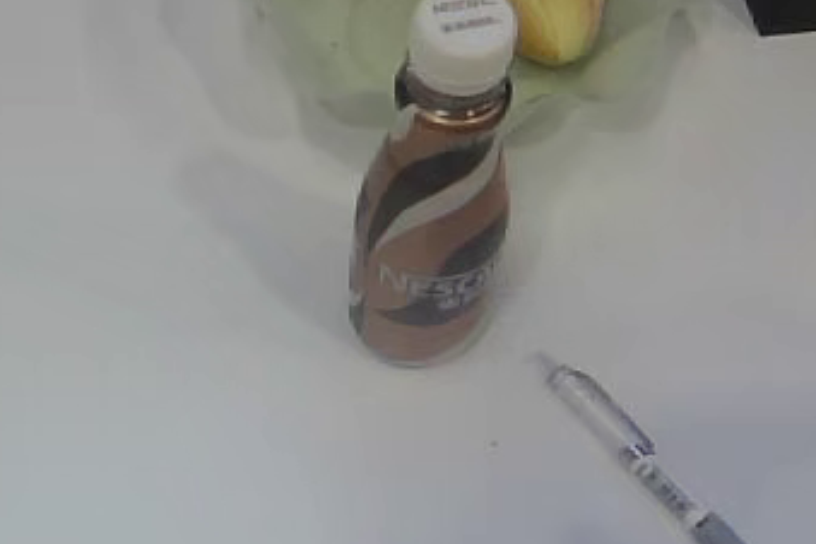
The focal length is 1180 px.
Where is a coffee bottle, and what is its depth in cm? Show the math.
Position in the image: (432, 220)
Endpoints: (371, 166), (503, 182)
Size in the image = sqrt((503 - 371)**2 + (182 - 166)**2) = 133 px
Actual size ~ 4.5 cm
Depth = focal length * actual size / size in the image = 1180 * 4.5 / 133 = 39.9 cm
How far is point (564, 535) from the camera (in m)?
0.453
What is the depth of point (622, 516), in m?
0.457
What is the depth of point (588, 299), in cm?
50.2
